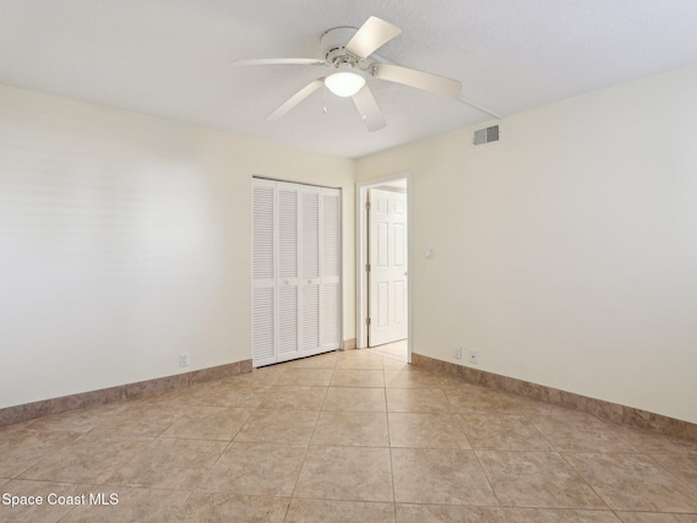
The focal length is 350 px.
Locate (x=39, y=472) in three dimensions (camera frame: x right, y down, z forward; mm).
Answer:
(-1770, 1208, 2009)

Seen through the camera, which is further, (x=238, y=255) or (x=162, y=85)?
(x=238, y=255)

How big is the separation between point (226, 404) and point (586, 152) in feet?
11.6

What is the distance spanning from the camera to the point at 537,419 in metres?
2.69

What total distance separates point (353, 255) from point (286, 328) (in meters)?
1.30

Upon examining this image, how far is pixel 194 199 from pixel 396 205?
2732 mm

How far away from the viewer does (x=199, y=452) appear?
87.6 inches

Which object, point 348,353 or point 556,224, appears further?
point 348,353

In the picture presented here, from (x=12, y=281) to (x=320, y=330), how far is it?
2.91 m

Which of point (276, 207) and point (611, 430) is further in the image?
point (276, 207)

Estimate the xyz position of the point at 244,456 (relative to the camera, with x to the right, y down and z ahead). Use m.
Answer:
(-0.65, 1.21, 2.19)

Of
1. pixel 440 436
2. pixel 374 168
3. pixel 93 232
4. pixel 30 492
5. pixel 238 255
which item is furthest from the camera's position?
pixel 374 168

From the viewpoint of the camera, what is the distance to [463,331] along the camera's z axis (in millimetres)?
3589

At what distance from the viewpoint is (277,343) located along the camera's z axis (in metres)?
4.08

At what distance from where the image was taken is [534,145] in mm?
3073

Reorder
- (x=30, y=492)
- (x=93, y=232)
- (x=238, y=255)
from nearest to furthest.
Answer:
(x=30, y=492) < (x=93, y=232) < (x=238, y=255)

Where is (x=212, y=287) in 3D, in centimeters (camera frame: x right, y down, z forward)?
(-137, 26, 355)

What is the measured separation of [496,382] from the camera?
333 cm

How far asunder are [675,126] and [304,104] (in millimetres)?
2632

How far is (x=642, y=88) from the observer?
253 centimetres

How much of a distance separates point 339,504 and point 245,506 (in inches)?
18.4

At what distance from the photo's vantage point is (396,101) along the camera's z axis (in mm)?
2841

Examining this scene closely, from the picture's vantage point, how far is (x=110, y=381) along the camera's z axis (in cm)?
298
